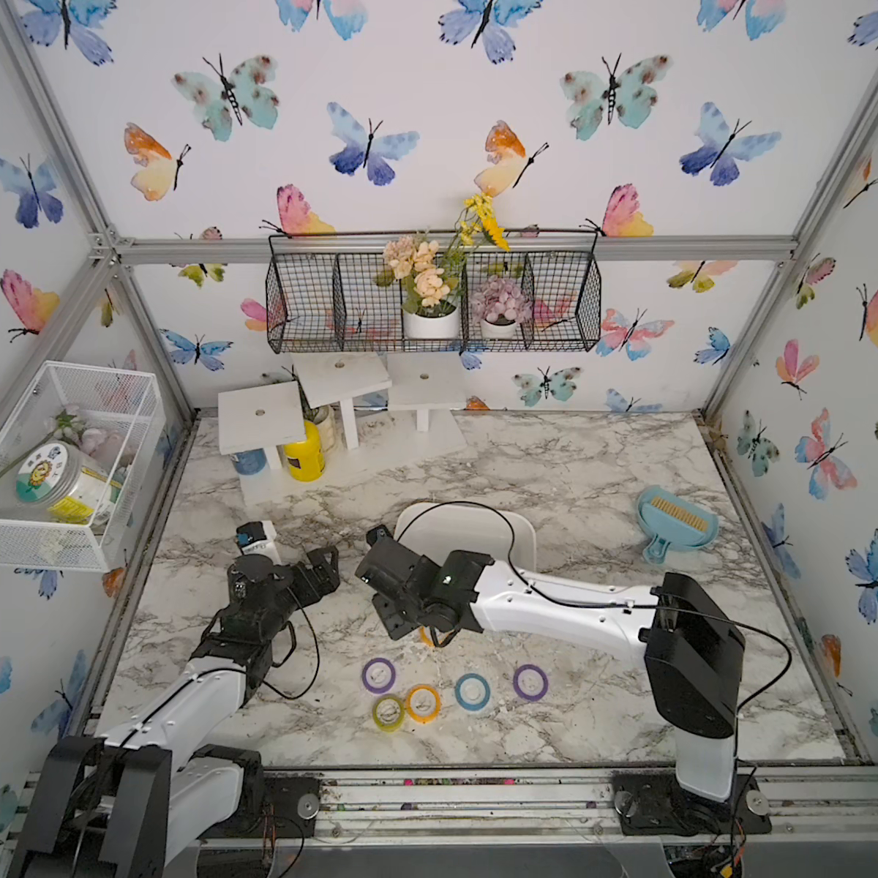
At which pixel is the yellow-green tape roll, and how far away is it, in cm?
(388, 727), 81.8 cm
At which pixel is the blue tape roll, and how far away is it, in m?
(472, 691), 0.857 m
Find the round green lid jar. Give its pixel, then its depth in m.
(52, 472), 0.643 m
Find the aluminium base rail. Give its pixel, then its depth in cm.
(830, 808), 75.9 cm
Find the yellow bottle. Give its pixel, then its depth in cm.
(305, 462), 103.9 cm
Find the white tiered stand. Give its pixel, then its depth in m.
(270, 418), 1.015 m
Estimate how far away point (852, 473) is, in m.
0.866
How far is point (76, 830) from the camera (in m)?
0.435
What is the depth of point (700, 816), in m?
0.642
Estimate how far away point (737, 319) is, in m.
1.090
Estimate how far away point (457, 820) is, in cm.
74.6
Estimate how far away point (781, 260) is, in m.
0.976
